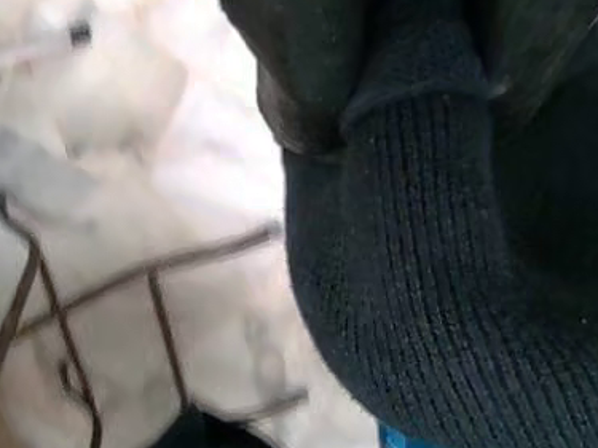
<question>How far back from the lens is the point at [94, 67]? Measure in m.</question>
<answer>1.059 metres</answer>
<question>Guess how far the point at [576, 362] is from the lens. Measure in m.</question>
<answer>0.061 metres</answer>
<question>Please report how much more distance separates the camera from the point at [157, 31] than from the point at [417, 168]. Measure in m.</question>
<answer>0.932 metres</answer>
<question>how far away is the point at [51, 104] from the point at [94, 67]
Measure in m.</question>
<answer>0.124 metres</answer>
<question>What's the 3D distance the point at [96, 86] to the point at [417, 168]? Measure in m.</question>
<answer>1.098 metres</answer>
